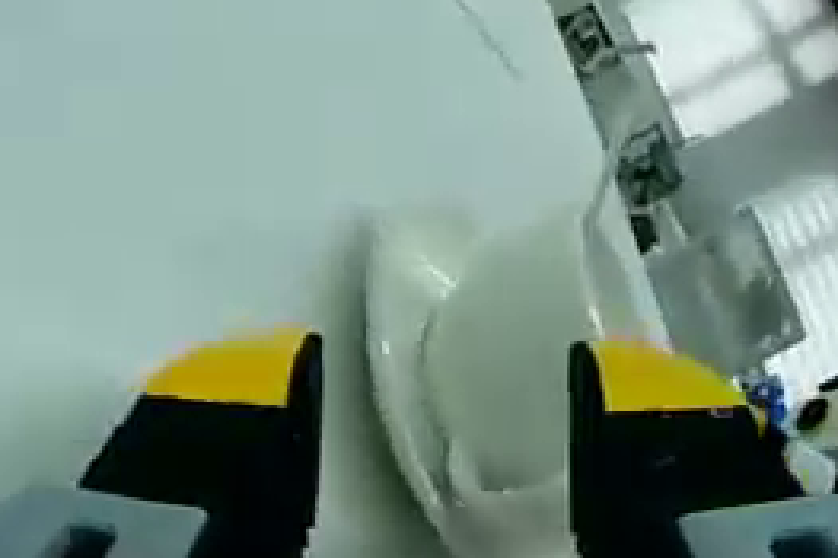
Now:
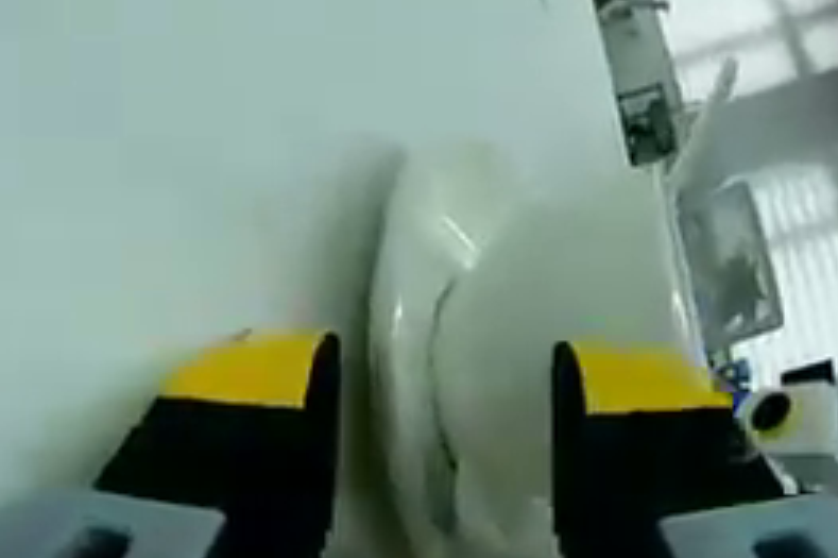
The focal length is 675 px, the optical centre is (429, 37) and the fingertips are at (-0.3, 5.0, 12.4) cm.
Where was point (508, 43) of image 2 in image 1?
[480, 118]
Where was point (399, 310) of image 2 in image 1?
[387, 344]
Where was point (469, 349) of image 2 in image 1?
[453, 366]
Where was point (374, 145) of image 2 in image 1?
[354, 207]
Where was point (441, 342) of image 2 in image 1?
[428, 364]
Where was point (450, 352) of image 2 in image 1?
[437, 370]
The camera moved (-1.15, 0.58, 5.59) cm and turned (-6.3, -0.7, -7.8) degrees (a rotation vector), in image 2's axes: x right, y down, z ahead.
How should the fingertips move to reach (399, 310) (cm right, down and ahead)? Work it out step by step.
Same point in image 1: (387, 344)
Lens distortion: too large to triangulate
Depth ≈ 13.6 cm
Right of the camera ≈ -0.6 cm
Down from the camera ≈ 5.8 cm
Offset = (right, down, depth) - fingertips = (-0.6, 5.8, 13.6) - (-0.3, 5.0, 12.4) = (-0.3, 0.8, 1.2) cm
Is that point where the fingertips would close? maybe
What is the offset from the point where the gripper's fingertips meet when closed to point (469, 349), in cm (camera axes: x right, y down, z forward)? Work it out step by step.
Same point in image 1: (453, 366)
Lens distortion: too large to triangulate
Depth ≈ 13.3 cm
Right of the camera ≈ 0.9 cm
Down from the camera ≈ 6.6 cm
Offset = (right, down, depth) - fingertips = (0.9, 6.6, 13.3) - (-0.3, 5.0, 12.4) = (1.2, 1.6, 0.9) cm
Is that point where the fingertips would close? maybe
